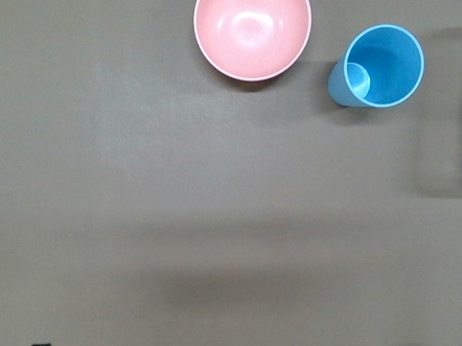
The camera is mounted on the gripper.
### Determine the physical width of the blue cup. [cm] Just the number.
8.8

### How far would I have to move to get from the pink bowl near x=252, y=7 to the blue cup near x=379, y=71 in a straight line? [cm] Just the number.
17.4

